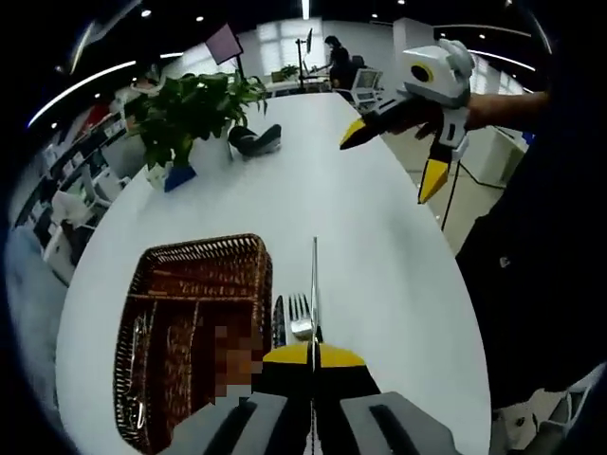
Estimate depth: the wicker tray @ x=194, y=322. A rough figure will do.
The wicker tray @ x=194, y=322 sits about 0.20 metres away.

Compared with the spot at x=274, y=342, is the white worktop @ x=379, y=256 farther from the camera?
Yes

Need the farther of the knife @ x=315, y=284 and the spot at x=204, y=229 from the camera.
Farther: the spot at x=204, y=229

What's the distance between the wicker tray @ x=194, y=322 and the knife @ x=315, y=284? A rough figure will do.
They're about 0.17 metres apart.

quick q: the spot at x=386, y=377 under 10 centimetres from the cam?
No

